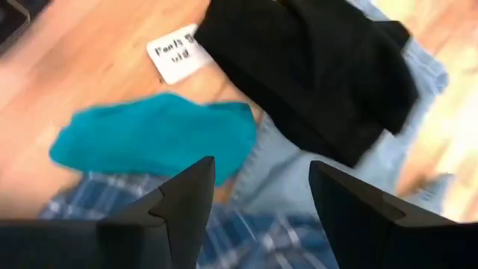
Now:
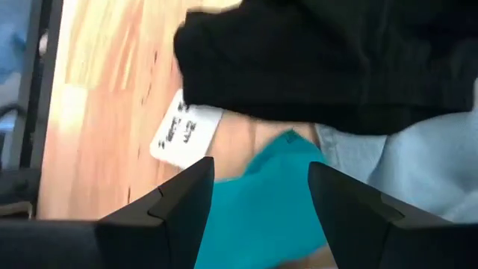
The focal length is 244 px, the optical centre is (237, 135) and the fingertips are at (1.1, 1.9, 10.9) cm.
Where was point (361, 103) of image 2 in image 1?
[300, 113]
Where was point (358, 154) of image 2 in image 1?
[277, 146]
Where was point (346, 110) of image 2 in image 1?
[287, 112]
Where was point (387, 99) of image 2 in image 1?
[314, 123]
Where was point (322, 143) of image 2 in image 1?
[261, 126]
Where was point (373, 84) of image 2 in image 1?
[312, 106]
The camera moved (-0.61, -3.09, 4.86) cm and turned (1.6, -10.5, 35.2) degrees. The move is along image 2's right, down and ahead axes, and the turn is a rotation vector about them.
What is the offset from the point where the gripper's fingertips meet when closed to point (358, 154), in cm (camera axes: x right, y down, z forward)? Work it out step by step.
Match in image 1: (277, 146)
Lens distortion: small
Without the rotation = (277, 146) rotated by (-1.6, 10.5, -35.2) degrees = (323, 113)
Disparity in y = 113 - 154 = -41 px
Pixels from centre = 113 - 135 = -22 px
Depth = (focal length · move down - pixels from centre · move ahead) / disparity = (244 · (-3.09) - (-22) · 4.86) / (-41) = (-753.96 - (-106.92)) / (-41) = -647.04 / (-41) = 15.8 cm
Right of the camera = (x - centre x) · depth / focal length = (358 - 237) · 15.8 / 244 = 7.8 cm
Down from the camera = (y - centre y) · depth / focal length = (154 - 135) · 15.8 / 244 = 1.2 cm
Offset = (right, down, depth) - fingertips = (7.8, 1.2, 15.8) - (1.1, 1.9, 10.9) = (6.7, -0.7, 4.9) cm
Between the fingers? no
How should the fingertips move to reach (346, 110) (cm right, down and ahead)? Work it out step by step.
Match in image 1: (287, 112)
Lens distortion: small
Without the rotation = (287, 112) rotated by (-1.6, 10.5, -35.2) degrees = (311, 78)
Disparity in x = 311 - 346 = -35 px
Pixels from centre = 311 - 237 = 74 px
Depth = (focal length · move right - pixels from centre · move ahead) / disparity = (244 · (-0.61) - 74 · 4.86) / (-35) = (-148.84 - 359.64) / (-35) = -508.48 / (-35) = 14.5 cm
Right of the camera = (x - centre x) · depth / focal length = (346 - 237) · 14.5 / 244 = 6.5 cm
Down from the camera = (y - centre y) · depth / focal length = (110 - 135) · 14.5 / 244 = -1.5 cm
Offset = (right, down, depth) - fingertips = (6.5, -1.5, 14.5) - (1.1, 1.9, 10.9) = (5.4, -3.4, 3.6) cm
Between the fingers? no
